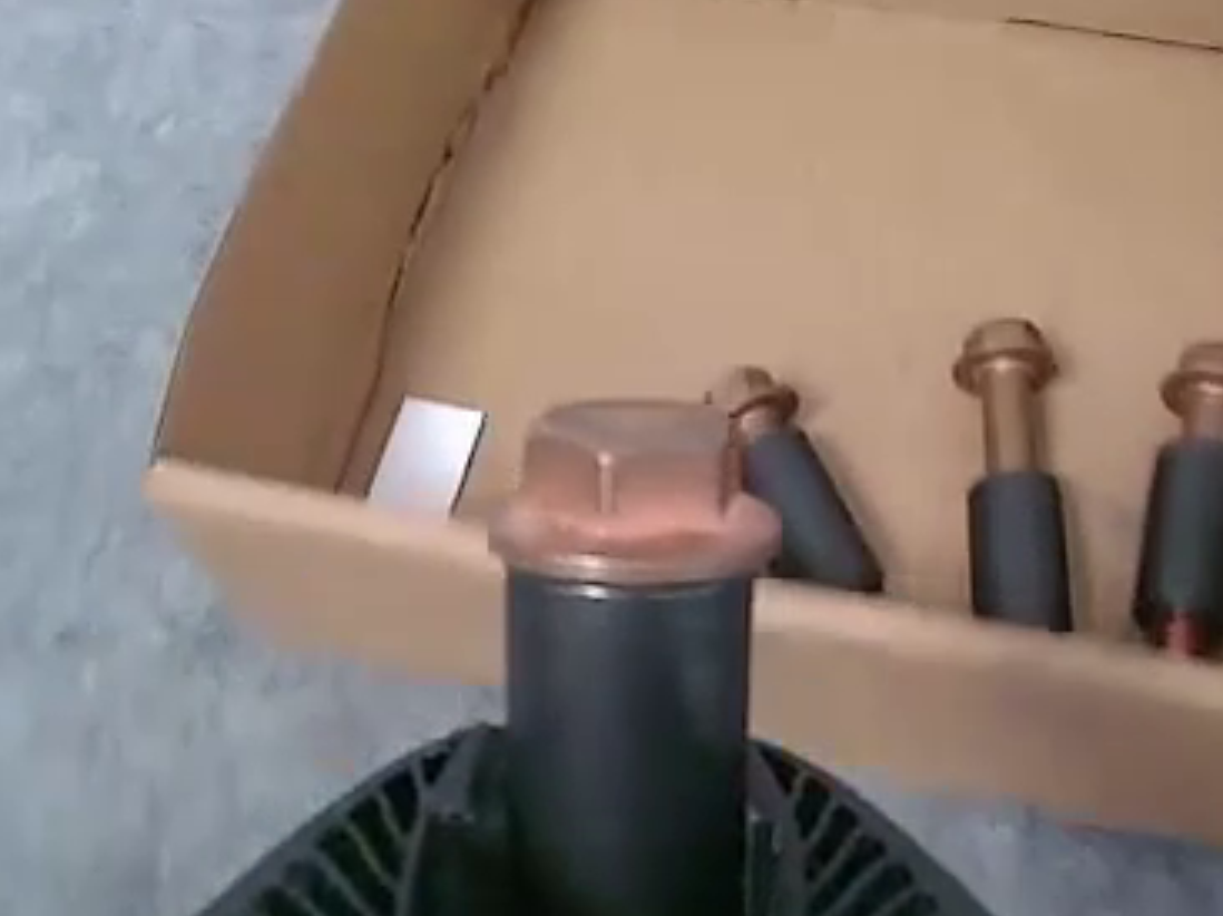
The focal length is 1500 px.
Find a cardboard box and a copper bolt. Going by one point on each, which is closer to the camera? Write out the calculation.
Cardboard box: at (790, 55), depth ≈ 35.2 cm
Copper bolt: at (1004, 366), depth ≈ 29.4 cm
Depths: 29.4 < 35.2
Closer: copper bolt
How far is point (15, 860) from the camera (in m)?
0.282
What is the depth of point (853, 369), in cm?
31.3
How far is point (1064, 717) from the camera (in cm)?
22.7
